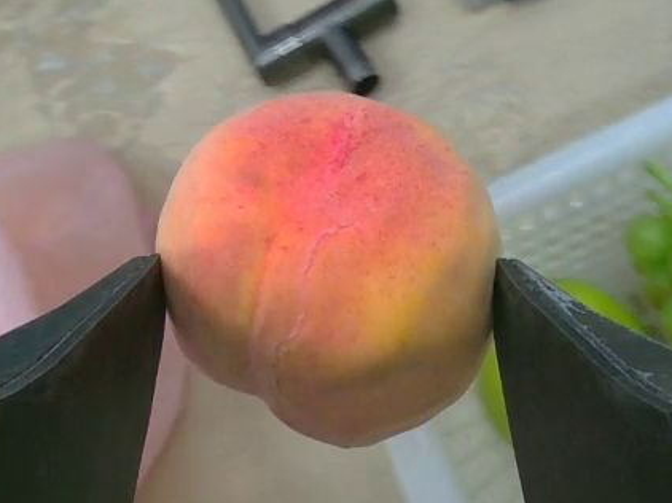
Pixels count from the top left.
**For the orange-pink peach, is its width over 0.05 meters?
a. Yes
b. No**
a

